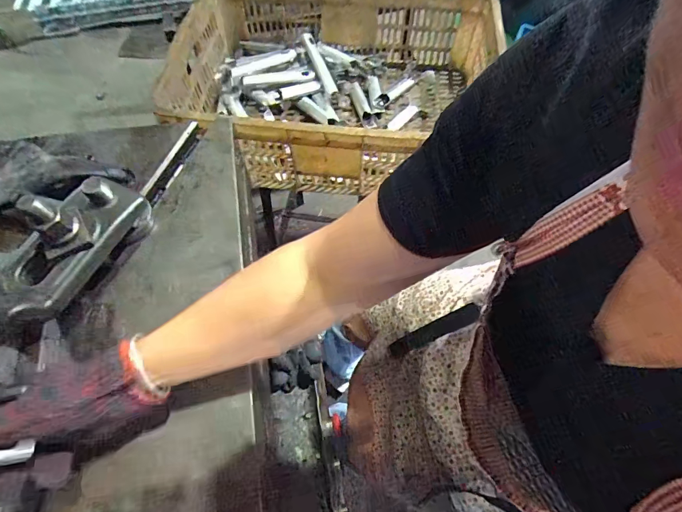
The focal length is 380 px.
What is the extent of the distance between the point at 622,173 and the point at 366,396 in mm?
555

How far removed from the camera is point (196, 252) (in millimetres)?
470

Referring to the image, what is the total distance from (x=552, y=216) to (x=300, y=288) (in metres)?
0.187

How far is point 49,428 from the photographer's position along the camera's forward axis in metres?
0.284

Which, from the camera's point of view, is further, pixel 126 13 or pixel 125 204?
pixel 126 13

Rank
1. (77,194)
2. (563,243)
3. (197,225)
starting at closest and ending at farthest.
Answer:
(563,243) → (77,194) → (197,225)

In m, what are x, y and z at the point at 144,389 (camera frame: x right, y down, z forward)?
(-0.166, 0.113, 0.318)

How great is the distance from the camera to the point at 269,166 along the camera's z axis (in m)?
0.695

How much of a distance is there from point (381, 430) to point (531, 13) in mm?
1597

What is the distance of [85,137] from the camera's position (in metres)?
0.525

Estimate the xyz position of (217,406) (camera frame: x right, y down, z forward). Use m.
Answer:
(-0.128, 0.156, 0.393)

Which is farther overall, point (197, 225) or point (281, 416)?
point (281, 416)

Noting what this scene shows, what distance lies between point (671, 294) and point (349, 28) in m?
0.840

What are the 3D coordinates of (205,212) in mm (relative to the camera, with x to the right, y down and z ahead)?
(-179, -58, 500)

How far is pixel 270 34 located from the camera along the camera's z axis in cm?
84.3

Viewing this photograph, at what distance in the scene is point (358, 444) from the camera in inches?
25.89

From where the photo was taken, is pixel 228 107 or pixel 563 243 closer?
pixel 563 243

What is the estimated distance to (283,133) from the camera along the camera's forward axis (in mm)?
602

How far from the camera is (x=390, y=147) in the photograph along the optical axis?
603 mm

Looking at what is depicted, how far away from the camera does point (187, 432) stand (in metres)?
0.383

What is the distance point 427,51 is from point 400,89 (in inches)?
3.94

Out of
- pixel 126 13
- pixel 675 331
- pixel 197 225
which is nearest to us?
pixel 675 331

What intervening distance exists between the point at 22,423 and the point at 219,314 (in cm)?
15.3
